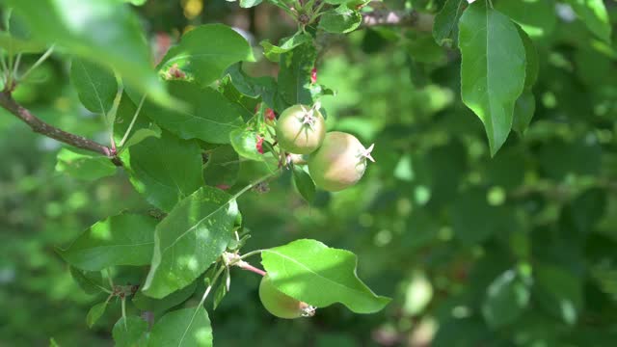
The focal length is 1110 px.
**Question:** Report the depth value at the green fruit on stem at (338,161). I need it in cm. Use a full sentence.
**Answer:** The picture puts the green fruit on stem at (338,161) at a depth of 55.8 cm.

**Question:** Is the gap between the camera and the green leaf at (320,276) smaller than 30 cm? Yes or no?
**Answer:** No.

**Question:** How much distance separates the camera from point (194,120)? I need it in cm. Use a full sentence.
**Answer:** Relative to the camera, point (194,120) sits at a depth of 57.6 cm.

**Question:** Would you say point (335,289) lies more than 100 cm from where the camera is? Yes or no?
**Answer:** No.

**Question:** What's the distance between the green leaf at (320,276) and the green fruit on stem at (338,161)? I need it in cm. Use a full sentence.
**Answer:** From the green leaf at (320,276) to the green fruit on stem at (338,161) it is 5.8 cm.

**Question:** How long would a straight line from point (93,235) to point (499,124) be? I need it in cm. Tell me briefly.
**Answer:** From point (93,235) to point (499,124) it is 21.3 cm.

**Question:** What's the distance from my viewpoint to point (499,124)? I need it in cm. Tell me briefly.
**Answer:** The camera's distance to point (499,124) comes out to 55.1 cm.

